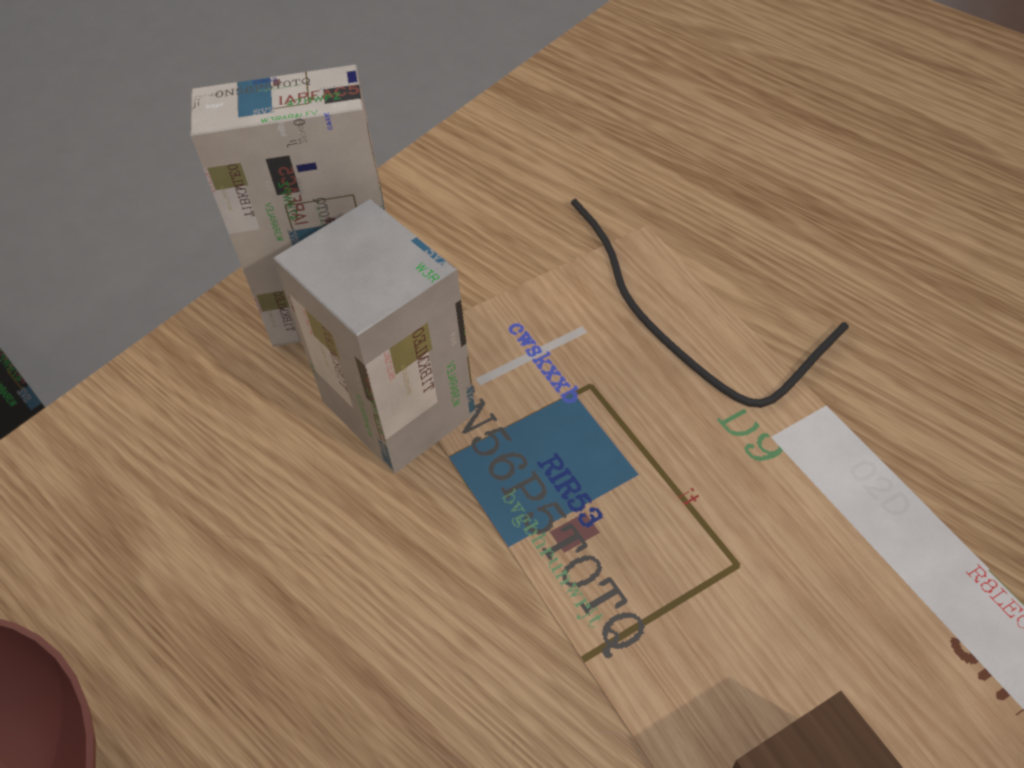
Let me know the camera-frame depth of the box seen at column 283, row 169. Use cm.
51.0
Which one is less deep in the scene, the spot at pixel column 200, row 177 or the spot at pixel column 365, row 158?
spot at pixel column 365, row 158
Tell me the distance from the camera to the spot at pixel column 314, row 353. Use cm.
53.5
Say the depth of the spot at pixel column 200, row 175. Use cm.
216.2
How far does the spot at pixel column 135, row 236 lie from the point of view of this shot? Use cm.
205.1
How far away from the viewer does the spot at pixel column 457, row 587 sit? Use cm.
51.3
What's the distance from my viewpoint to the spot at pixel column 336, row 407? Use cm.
56.9
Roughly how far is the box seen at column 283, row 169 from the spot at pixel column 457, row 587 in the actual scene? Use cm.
24.3
